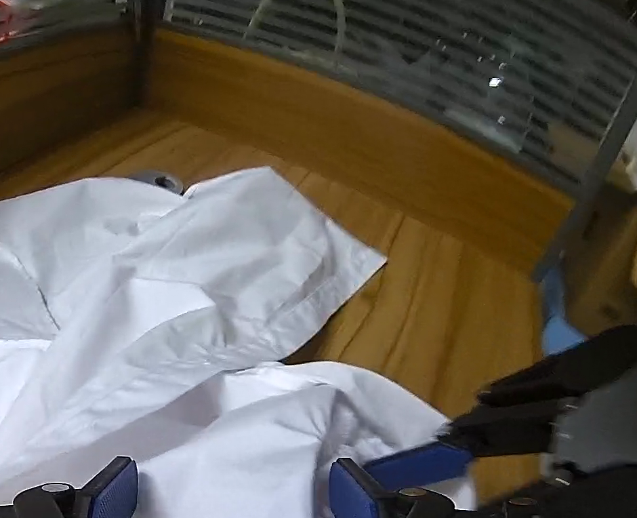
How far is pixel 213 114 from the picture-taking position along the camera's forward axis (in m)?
0.615

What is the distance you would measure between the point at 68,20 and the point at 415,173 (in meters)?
0.421

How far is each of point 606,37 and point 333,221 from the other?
36.7 cm

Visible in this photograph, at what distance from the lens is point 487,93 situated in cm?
52.1

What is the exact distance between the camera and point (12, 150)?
1.483 ft

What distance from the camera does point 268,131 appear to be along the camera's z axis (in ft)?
1.989

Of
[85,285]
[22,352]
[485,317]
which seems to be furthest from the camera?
[485,317]

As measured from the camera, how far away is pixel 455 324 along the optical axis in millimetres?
461

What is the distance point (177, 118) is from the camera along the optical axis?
0.632 meters

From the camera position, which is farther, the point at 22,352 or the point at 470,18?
the point at 470,18

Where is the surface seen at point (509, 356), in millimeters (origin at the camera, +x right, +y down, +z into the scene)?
(182, 85, 452)

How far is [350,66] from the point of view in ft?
1.818

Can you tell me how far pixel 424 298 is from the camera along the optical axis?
47.6cm

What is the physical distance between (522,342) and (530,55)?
0.983 feet

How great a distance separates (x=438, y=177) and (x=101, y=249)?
37.1cm

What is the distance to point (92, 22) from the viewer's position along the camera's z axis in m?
0.499

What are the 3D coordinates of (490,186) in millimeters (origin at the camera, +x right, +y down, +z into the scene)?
(197, -87, 557)

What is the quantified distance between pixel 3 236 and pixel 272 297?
0.228 metres

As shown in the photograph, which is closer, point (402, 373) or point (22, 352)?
point (22, 352)

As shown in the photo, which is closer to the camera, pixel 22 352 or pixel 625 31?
pixel 22 352

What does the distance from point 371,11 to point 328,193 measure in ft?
0.712

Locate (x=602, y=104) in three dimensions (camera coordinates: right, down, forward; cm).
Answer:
(31.2, -17.7, 47.8)

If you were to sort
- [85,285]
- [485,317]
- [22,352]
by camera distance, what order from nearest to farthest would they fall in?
1. [22,352]
2. [85,285]
3. [485,317]
